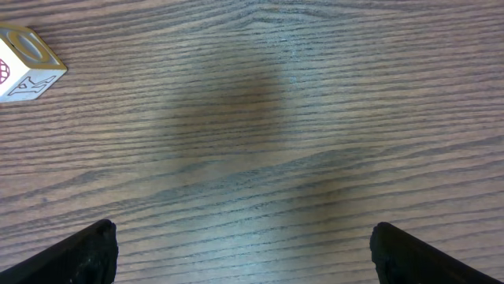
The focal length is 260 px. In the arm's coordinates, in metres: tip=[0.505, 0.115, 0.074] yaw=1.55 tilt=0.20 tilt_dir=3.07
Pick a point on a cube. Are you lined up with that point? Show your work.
Cube: pixel (32, 67)
Where the gripper would land: (248, 168)
Error right in the picture ≈ -0.112 m
Error up in the picture ≈ 0.063 m
Picture right, in the arm's axes = (cos(yaw), sin(yaw)) = (cos(1.55), sin(1.55)) = (0.021, 1.000)
Picture up, in the arm's axes = (-sin(yaw), cos(yaw)) = (-1.000, 0.021)
Move = error right · picture right + error up · picture up = -0.112 · (0.021, 1.000) + 0.063 · (-1.000, 0.021) = (-0.065, -0.111) m
Goal = tip + move = (0.505, 0.115) + (-0.065, -0.111) = (0.440, 0.004) m
Length of the move = √((-0.065)² + (-0.111)²) = 0.129 m
Lined up (within 0.02 m)? 0.129 ≥ 0.02, so no
